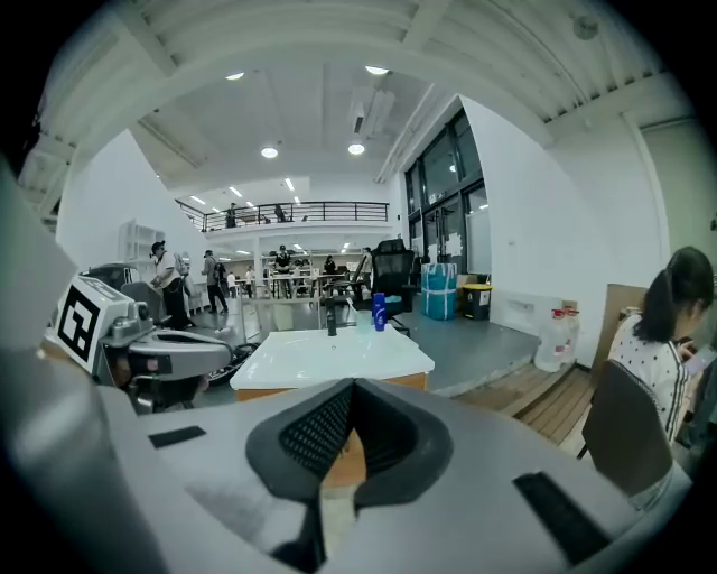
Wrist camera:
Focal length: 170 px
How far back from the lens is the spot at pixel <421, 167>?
The spot at pixel <421, 167> sits about 4.4 m away.
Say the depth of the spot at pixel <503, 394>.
Around 0.9 m.
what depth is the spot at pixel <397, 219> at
The spot at pixel <397, 219> sits about 5.7 m away.
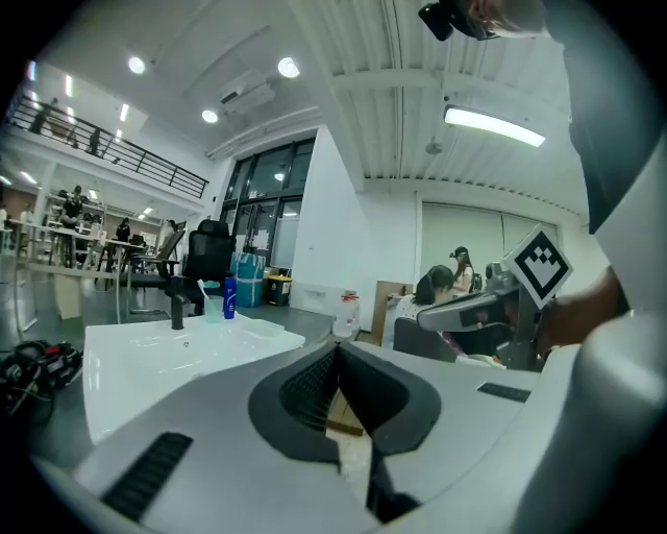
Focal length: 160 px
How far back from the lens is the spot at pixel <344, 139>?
The spot at pixel <344, 139> sits about 1.6 m away.
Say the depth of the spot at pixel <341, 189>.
Around 3.0 m.
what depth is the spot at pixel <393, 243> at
The spot at pixel <393, 243> sits about 2.6 m away.
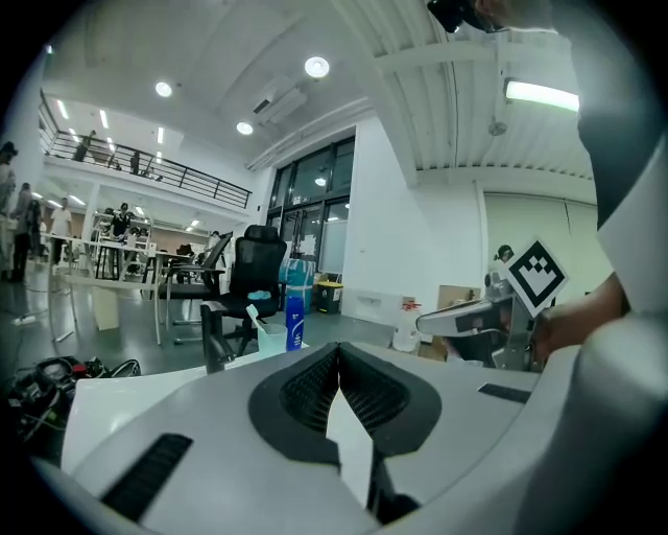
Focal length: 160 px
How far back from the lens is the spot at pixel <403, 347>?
The spot at pixel <403, 347> sits about 1.6 m away.
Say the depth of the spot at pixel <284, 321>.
Around 2.0 m.
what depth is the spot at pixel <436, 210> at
The spot at pixel <436, 210> sits about 2.2 m away.
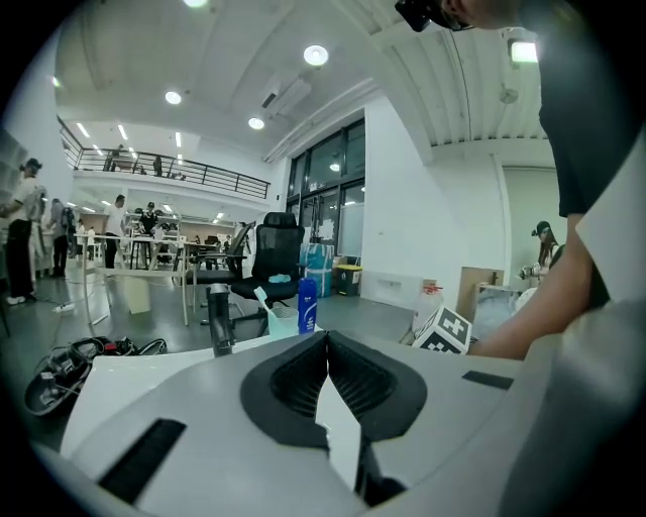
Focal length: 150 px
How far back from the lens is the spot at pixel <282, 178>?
The spot at pixel <282, 178> sits about 5.2 m away.
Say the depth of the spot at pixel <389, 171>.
Around 2.5 m.
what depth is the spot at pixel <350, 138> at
The spot at pixel <350, 138> sits about 3.6 m away.
